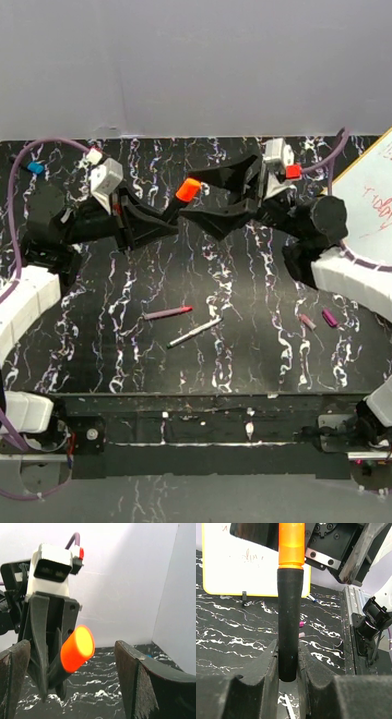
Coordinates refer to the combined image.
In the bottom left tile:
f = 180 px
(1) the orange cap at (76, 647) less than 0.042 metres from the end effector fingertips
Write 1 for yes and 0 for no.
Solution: 1
